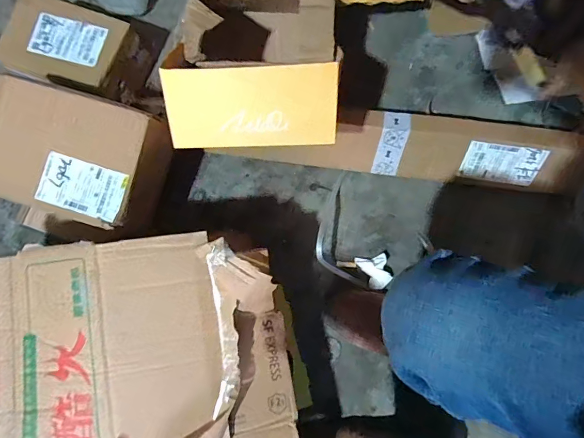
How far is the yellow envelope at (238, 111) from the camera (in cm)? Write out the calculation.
Opposite edges: (165, 110), (337, 103)
Real span ≈ 22.2 cm
Span in the image = √((337 − 165)² + (110 − 103)²) = 172 px
Focal length ≈ 390 px
Distance from the camera = focal length × real span / span in the image = 390 × 22.2 / 172 = 50.3 cm
